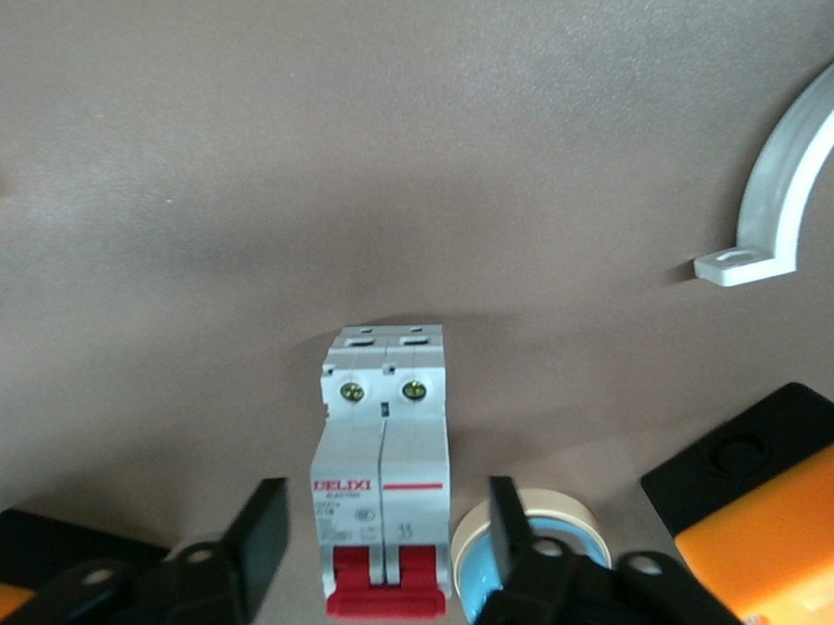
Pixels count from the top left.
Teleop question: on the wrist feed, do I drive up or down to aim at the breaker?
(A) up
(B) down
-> A
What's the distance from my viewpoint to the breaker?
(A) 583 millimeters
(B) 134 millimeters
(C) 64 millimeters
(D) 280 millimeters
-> B
